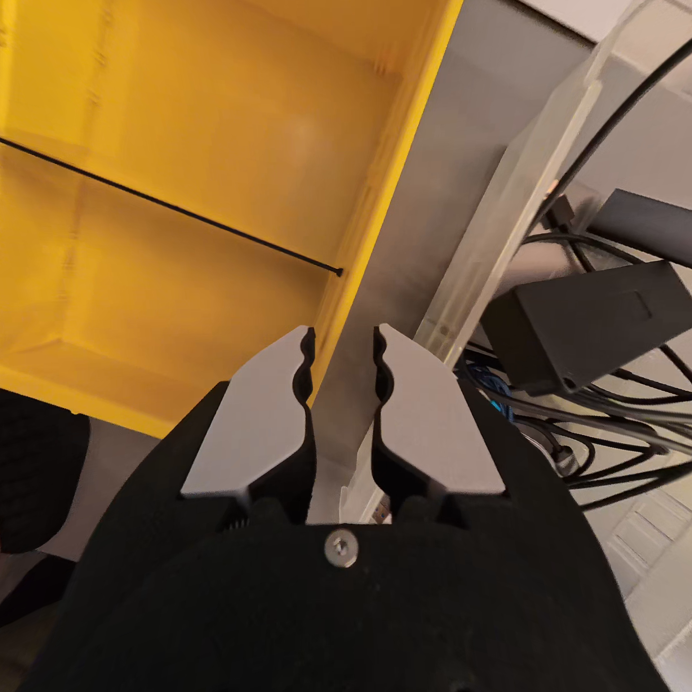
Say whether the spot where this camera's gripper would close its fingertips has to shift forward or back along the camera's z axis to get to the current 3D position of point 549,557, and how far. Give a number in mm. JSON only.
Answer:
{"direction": "back", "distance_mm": 93}

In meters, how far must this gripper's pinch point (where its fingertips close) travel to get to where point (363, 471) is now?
0.108

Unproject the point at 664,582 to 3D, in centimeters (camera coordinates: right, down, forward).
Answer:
(20.7, 15.4, 18.9)

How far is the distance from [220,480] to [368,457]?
154 millimetres

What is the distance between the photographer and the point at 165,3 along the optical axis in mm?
181

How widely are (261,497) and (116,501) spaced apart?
30 mm

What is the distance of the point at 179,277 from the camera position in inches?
8.70

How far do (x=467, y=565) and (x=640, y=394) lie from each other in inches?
11.78

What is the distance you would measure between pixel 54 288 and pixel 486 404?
0.949 ft

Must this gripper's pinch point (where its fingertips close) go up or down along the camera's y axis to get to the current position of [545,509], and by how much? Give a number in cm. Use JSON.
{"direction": "down", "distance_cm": 4.0}

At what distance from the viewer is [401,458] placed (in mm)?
69

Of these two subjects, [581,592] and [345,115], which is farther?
[345,115]

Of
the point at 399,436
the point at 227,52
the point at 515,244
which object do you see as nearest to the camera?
the point at 399,436

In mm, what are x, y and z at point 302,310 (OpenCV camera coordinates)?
(-34, -28, 229)

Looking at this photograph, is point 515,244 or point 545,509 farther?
point 515,244

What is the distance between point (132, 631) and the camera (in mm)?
41

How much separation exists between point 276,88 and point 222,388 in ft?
0.691

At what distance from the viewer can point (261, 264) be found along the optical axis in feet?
0.723

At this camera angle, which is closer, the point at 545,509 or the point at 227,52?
the point at 545,509

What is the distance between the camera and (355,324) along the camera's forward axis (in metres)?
0.232

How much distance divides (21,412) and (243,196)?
24.4cm

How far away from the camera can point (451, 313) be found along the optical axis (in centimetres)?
15.8

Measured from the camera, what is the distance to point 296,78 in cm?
19.1

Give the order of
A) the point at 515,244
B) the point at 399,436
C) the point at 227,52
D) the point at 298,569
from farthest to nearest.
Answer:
the point at 227,52, the point at 515,244, the point at 399,436, the point at 298,569

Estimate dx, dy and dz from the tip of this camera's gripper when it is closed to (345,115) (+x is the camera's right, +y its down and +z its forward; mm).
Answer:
(1, -150, 52)

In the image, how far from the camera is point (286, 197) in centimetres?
20.9

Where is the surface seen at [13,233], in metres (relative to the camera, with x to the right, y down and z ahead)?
(-0.201, -0.068, 0.176)
